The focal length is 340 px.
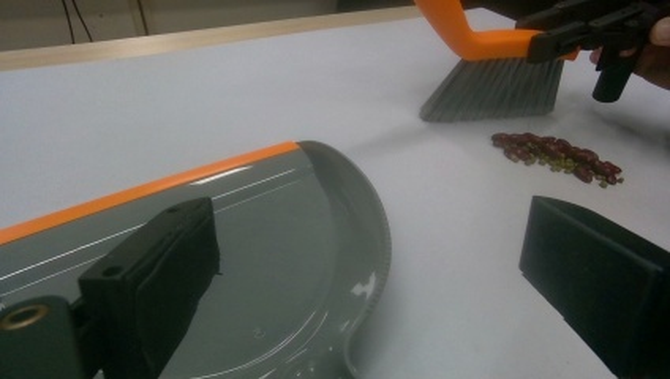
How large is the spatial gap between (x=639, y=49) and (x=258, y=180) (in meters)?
0.328

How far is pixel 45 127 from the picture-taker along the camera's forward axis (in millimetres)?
235

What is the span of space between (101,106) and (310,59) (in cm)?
20.1

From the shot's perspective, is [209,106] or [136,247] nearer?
[136,247]

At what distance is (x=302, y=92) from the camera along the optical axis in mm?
313

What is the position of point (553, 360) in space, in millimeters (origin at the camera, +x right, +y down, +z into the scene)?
(103, 81, 160)

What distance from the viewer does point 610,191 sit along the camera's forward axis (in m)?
0.262

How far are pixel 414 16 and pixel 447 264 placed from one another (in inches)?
19.31

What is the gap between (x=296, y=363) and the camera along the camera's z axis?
144 mm

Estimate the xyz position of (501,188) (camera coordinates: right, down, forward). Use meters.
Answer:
(0.120, -0.001, 0.247)

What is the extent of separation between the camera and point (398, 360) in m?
0.151

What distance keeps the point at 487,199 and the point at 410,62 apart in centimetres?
22.2

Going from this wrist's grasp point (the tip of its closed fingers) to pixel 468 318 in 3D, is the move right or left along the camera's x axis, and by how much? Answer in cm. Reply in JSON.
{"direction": "right", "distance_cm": 5.7}

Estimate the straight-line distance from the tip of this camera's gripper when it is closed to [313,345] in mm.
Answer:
75

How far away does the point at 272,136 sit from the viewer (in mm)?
259

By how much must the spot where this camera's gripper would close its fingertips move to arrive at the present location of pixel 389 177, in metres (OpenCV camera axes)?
(0.028, -0.016, 0.127)

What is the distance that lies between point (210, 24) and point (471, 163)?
1.454m

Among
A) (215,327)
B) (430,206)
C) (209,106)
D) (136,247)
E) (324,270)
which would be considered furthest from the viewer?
(209,106)

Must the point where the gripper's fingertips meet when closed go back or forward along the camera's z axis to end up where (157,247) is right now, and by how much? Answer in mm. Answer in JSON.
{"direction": "back", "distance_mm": 47}

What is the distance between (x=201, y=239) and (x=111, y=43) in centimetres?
41.0

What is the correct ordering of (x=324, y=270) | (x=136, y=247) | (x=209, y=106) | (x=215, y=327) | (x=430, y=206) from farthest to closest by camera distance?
(x=209, y=106)
(x=430, y=206)
(x=324, y=270)
(x=215, y=327)
(x=136, y=247)

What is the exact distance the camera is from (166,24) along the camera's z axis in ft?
4.256

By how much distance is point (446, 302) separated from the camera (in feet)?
0.575

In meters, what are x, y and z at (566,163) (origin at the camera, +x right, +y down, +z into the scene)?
(0.188, -0.021, 0.277)

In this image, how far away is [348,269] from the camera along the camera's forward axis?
0.182 metres

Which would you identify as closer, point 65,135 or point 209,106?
point 65,135
